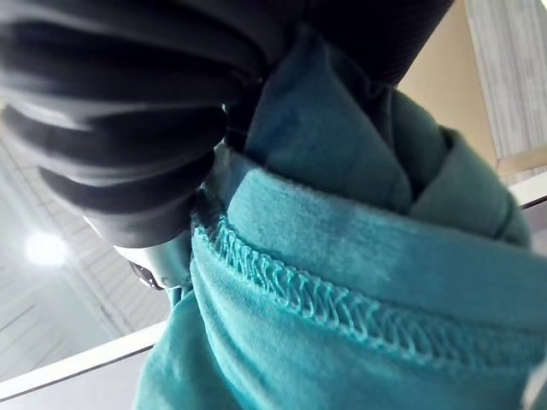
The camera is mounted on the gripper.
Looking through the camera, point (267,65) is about 0.06 m away.
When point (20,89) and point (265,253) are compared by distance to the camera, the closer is point (20,89).
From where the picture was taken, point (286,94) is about 0.06 m away.
